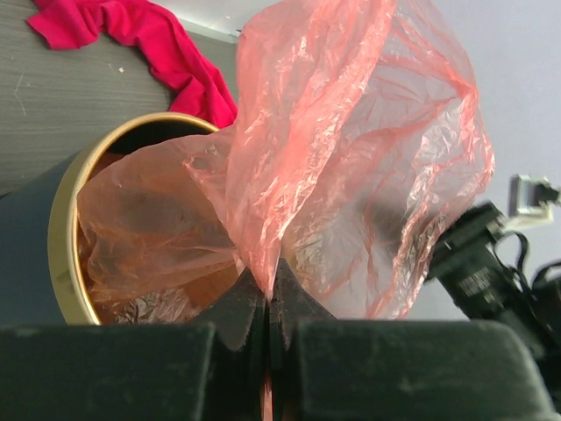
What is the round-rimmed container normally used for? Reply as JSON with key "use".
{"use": "holding trash"}

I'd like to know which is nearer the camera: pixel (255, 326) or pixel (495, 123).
Pixel (255, 326).

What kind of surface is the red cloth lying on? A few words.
A grey, wood-look floor

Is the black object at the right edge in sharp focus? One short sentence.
No, the black object at the right edge looks blurry.

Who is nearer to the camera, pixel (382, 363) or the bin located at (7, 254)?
Pixel (382, 363).

